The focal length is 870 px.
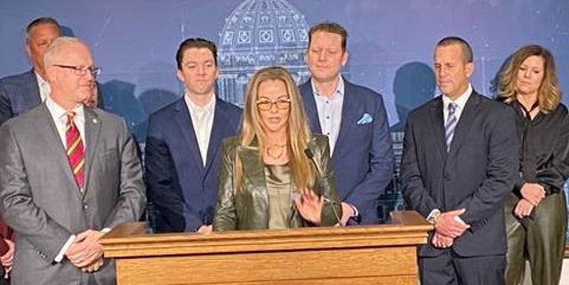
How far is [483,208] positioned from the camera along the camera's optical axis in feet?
12.9

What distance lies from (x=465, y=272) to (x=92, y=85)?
187 cm

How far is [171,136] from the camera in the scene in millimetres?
4180

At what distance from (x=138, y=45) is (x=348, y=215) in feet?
5.99

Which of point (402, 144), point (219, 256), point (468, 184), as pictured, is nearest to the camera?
point (219, 256)

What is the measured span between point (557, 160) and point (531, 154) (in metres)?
0.15

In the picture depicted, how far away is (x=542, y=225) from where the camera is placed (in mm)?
4523

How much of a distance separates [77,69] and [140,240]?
1017 mm

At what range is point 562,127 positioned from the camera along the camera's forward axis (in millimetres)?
4500

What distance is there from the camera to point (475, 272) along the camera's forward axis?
398 cm

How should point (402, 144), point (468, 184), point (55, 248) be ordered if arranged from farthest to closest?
point (402, 144)
point (468, 184)
point (55, 248)

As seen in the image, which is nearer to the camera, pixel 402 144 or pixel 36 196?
pixel 36 196

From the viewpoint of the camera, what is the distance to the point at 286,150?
3.33 metres

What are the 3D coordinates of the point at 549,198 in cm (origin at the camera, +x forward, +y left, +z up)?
(454, -139, -29)

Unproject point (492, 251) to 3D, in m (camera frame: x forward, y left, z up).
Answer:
(3.99, -0.96, -0.50)

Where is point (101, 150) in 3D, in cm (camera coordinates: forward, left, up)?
(339, 72, -3)

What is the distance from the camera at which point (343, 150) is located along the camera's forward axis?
4.18 meters

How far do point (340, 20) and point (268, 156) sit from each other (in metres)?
1.80

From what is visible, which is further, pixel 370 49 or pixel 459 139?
pixel 370 49

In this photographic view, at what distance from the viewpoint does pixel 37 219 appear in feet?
10.6

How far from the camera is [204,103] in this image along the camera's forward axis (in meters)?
4.24

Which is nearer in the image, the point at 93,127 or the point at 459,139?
the point at 93,127

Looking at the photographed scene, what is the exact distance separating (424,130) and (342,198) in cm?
51
